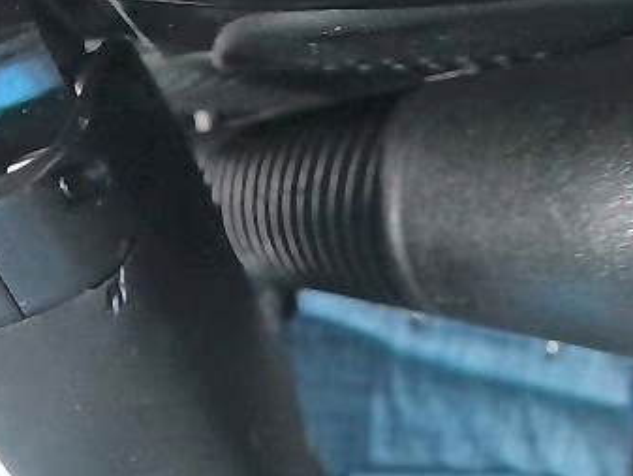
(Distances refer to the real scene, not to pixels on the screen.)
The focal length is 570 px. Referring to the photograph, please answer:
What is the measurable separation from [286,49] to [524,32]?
2.8 cm

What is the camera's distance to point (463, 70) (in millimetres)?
82

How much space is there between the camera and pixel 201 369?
0.073m

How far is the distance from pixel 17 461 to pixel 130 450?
0.016m

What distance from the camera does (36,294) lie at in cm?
6.3

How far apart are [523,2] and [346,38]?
0.019 m

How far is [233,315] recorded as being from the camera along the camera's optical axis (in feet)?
0.257

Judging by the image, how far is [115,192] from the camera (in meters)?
0.064

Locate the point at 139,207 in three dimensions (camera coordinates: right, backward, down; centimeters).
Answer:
(-2.1, -6.7, -0.4)

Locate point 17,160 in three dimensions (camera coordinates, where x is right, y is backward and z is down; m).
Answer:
(-0.034, -0.062, -0.009)

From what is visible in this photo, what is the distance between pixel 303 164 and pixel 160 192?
29 millimetres

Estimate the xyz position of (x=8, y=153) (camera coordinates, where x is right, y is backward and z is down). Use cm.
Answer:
(-3.5, -6.3, -1.0)

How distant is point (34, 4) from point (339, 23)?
1.33 inches

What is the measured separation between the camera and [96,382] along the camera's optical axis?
0.068 m

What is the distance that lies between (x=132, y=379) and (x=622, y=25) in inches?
2.85

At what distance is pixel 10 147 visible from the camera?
0.206ft

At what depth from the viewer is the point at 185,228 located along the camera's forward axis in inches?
2.85

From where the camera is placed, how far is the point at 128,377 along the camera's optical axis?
0.069 meters
